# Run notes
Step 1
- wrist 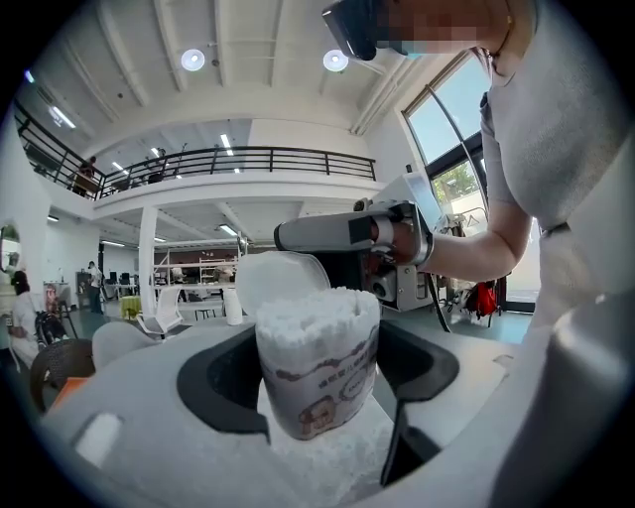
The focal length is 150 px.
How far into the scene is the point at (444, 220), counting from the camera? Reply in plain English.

In camera coordinates, the point at (444, 220) has a depth of 1.92 m.

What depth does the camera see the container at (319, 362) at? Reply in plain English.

Measured from the camera, the container at (319, 362) is 0.10 m away.

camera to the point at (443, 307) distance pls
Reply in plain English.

Looking through the camera, the point at (443, 307) is about 2.13 m away.

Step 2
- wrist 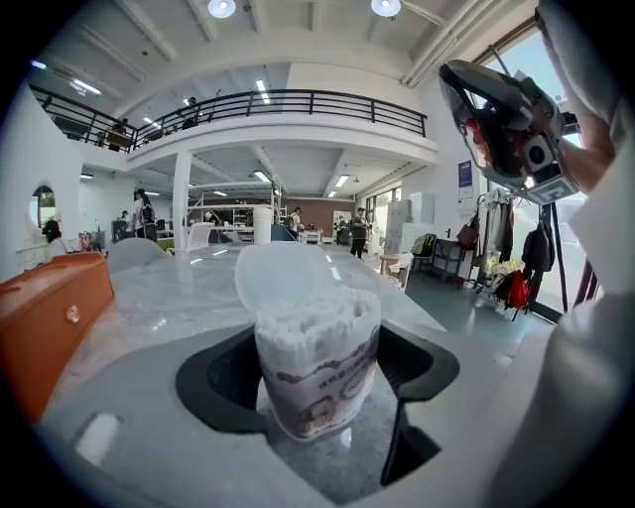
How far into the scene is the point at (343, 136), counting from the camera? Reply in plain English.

The point at (343, 136) appears at a camera distance of 2.27 m.

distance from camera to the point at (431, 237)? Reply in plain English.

From the lens, the point at (431, 237) is about 2.22 m away.

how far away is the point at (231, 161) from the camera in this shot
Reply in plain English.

From the viewpoint of this photo, the point at (231, 161) is 3.44 m away.

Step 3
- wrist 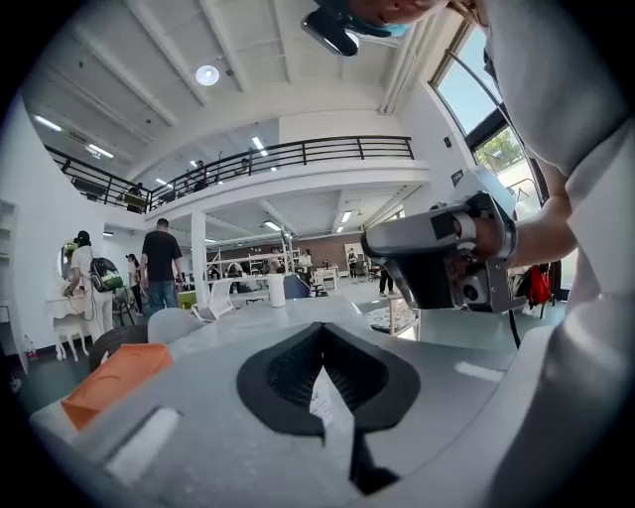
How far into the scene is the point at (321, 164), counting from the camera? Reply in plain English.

In camera coordinates, the point at (321, 164) has a depth of 2.68 m.

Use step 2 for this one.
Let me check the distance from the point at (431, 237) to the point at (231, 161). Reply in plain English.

The point at (231, 161) lies at a distance from the point at (431, 237) of about 5.03 m.

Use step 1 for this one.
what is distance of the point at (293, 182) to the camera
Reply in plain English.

The image puts the point at (293, 182) at a depth of 2.71 m.

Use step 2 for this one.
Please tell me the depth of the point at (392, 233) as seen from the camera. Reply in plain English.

The camera is separated from the point at (392, 233) by 3.78 m.

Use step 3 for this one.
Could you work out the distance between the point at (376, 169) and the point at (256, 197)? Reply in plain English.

The direct distance between the point at (376, 169) and the point at (256, 197) works out to 2.48 m.

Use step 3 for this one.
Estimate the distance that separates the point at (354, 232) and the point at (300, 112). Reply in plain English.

The segment joining the point at (354, 232) and the point at (300, 112) has a length of 4.71 m.

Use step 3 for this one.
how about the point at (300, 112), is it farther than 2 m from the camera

Yes

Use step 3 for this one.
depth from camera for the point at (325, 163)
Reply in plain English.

Measured from the camera, the point at (325, 163) is 2.68 m away.

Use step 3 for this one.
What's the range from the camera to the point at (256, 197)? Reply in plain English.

The depth of the point at (256, 197) is 2.79 m.

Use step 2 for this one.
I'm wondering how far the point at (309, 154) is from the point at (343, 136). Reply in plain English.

The distance separating the point at (343, 136) and the point at (309, 154) is roughly 1.32 m.

